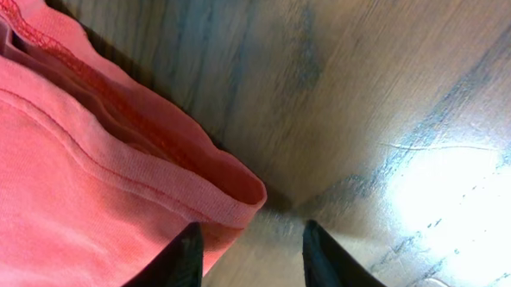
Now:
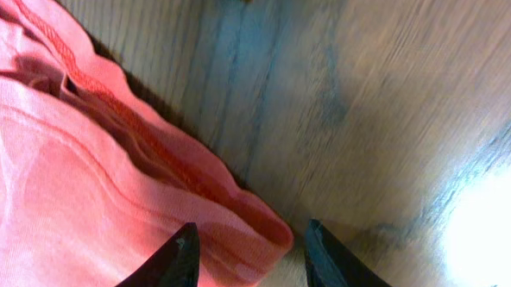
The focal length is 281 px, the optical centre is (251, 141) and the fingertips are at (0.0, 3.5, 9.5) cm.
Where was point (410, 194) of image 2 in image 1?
[376, 147]
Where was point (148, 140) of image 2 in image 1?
[116, 103]
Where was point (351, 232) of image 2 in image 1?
[323, 184]
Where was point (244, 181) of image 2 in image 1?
[221, 142]
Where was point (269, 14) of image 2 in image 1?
out of view
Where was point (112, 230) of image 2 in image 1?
[83, 197]
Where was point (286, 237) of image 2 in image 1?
[261, 193]
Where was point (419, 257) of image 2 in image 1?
[381, 202]
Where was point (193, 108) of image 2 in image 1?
[166, 68]
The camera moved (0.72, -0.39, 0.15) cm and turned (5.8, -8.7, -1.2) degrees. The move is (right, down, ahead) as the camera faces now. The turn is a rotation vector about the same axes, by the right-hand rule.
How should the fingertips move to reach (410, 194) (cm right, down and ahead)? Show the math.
Match in image 1: (376, 147)
Lens distortion: small
Without the rotation = (376, 147) rotated by (-5.8, 8.7, 1.2) degrees = (432, 181)
Disparity in x = 432 − 410 = 22 px
Pixels from centre = 432 − 251 = 181 px
Depth = (focal length × move right − pixels from centre × move ahead) ÷ disparity = (281 × 0.72 − 181 × 0.15) ÷ 22 = (202.32 − 27.15) ÷ 22 = 175.17 ÷ 22 = 8.0 cm
Right of the camera = (x − centre x) × depth ÷ focal length = (410 − 251) × 8.0 ÷ 281 = 4.5 cm
Down from the camera = (y − centre y) × depth ÷ focal length = (194 − 141) × 8.0 ÷ 281 = 1.5 cm
From the fingertips = (right, down, depth) − fingertips = (4.5, 1.5, 8.0) − (0.0, 3.5, 9.5) = (4.5, -2.0, -1.5) cm
Would closing now pinch that exact spot? no
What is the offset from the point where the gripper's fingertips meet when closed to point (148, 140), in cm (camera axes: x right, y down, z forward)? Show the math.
Match in image 1: (116, 103)
Lens distortion: small
Without the rotation = (116, 103) rotated by (-5.8, 8.7, 1.2) degrees = (167, 131)
Disparity in x = 167 − 148 = 19 px
Pixels from centre = 167 − 251 = -84 px
Depth = (focal length × move right − pixels from centre × move ahead) ÷ disparity = (281 × 0.72 − (-84) × 0.15) ÷ 19 = (202.32 − (-12.6)) ÷ 19 = 214.92 ÷ 19 = 11.3 cm
Right of the camera = (x − centre x) × depth ÷ focal length = (148 − 251) × 11.3 ÷ 281 = -4.1 cm
Down from the camera = (y − centre y) × depth ÷ focal length = (140 − 141) × 11.3 ÷ 281 = 0.0 cm
From the fingertips = (right, down, depth) − fingertips = (-4.1, 0.0, 11.3) − (0.0, 3.5, 9.5) = (-4.1, -3.5, 1.8) cm
Would closing now pinch that exact spot? no
